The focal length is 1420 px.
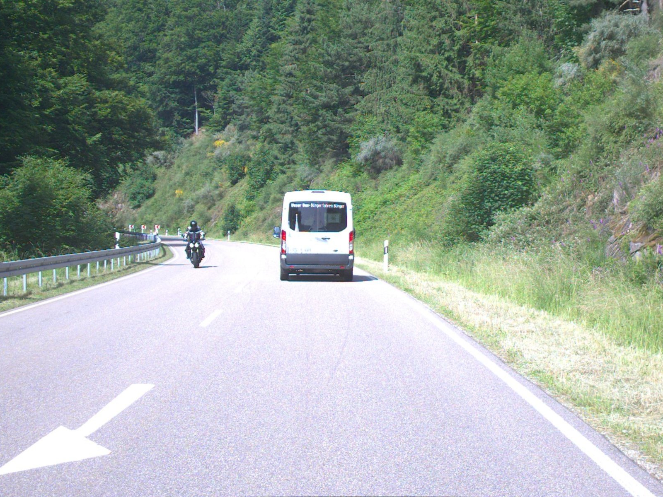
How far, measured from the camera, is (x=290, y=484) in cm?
833

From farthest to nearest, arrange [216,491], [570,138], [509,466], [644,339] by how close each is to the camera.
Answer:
[570,138], [644,339], [509,466], [216,491]

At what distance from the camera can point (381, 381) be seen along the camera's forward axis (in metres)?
13.9

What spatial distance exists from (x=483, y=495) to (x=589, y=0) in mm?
66303

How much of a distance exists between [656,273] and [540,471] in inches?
676

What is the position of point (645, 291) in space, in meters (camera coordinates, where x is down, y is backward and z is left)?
(0.69, -22.59, -5.02)

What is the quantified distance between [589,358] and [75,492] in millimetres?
9073

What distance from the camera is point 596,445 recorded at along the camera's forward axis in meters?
10.0

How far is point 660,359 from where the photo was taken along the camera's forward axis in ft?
52.4

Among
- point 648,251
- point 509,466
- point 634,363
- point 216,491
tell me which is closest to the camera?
point 216,491

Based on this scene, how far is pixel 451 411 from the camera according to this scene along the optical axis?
464 inches

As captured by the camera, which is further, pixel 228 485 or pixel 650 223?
pixel 650 223

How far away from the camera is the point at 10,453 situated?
9576mm

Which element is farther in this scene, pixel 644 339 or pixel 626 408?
pixel 644 339

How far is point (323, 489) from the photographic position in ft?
27.1

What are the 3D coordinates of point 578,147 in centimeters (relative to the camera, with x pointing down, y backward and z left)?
(-370, -5236, -914)

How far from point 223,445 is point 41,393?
3.56 m

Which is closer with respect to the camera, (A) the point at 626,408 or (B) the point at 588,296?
(A) the point at 626,408

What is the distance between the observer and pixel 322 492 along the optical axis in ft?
26.6

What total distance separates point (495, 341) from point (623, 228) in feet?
60.3

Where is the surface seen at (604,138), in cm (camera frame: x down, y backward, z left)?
(-371, -4781, -921)

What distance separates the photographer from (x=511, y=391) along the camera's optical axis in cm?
1315

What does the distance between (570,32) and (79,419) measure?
67777mm
